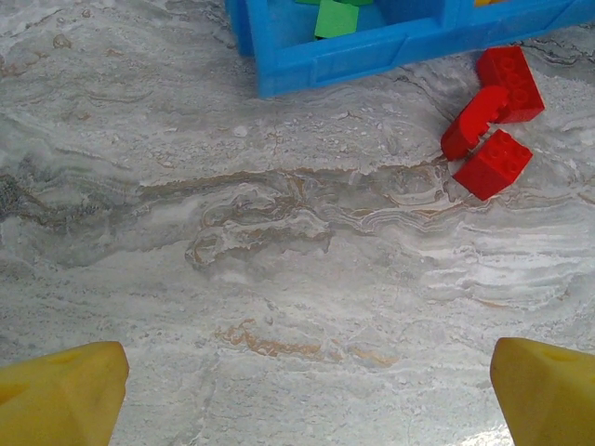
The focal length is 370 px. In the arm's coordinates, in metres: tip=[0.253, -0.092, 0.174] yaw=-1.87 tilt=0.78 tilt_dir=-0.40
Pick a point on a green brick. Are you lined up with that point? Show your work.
Green brick: at (337, 18)
Going straight down, the gripper lands at: (283, 353)
Offset right in the picture ≈ 0.038 m
Offset up in the picture ≈ 0.250 m
Picture right, in the arm's axes = (cos(yaw), sin(yaw)) = (cos(-1.87), sin(-1.87)) = (-0.295, -0.956)
Picture up, in the arm's axes = (-sin(yaw), cos(yaw)) = (0.956, -0.295)
Move = offset right · picture right + offset up · picture up = 0.038 · (-0.295, -0.956) + 0.250 · (0.956, -0.295) = (0.228, -0.110) m
Goal = tip + move = (0.253, -0.092) + (0.228, -0.110) = (0.481, -0.202) m
Distance to move = √(0.228² + (-0.110)²) = 0.253 m
Lined up (within 0.02 m)? 0.253 ≥ 0.02, so no
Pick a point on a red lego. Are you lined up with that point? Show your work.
Red lego: at (503, 65)
Going straight down, the gripper lands at: (283, 353)
Offset right in the picture ≈ 0.181 m
Offset up in the picture ≈ 0.230 m
Picture right, in the arm's axes = (cos(yaw), sin(yaw)) = (cos(-1.87), sin(-1.87)) = (-0.295, -0.956)
Picture up, in the arm's axes = (-sin(yaw), cos(yaw)) = (0.956, -0.295)
Move = offset right · picture right + offset up · picture up = 0.181 · (-0.295, -0.956) + 0.230 · (0.956, -0.295) = (0.166, -0.241) m
Goal = tip + move = (0.253, -0.092) + (0.166, -0.241) = (0.419, -0.333) m
Distance to move = √(0.166² + (-0.241)²) = 0.293 m
Lined up (within 0.02 m)? 0.293 ≥ 0.02, so no
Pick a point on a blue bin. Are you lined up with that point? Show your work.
Blue bin: at (400, 32)
Going straight down, the gripper lands at: (283, 353)
Offset right in the picture ≈ 0.079 m
Offset up in the picture ≈ 0.219 m
Picture right, in the arm's axes = (cos(yaw), sin(yaw)) = (cos(-1.87), sin(-1.87)) = (-0.295, -0.956)
Picture up, in the arm's axes = (-sin(yaw), cos(yaw)) = (0.956, -0.295)
Move = offset right · picture right + offset up · picture up = 0.079 · (-0.295, -0.956) + 0.219 · (0.956, -0.295) = (0.186, -0.140) m
Goal = tip + move = (0.253, -0.092) + (0.186, -0.140) = (0.439, -0.232) m
Distance to move = √(0.186² + (-0.140)²) = 0.233 m
Lined up (within 0.02 m)? 0.233 ≥ 0.02, so no
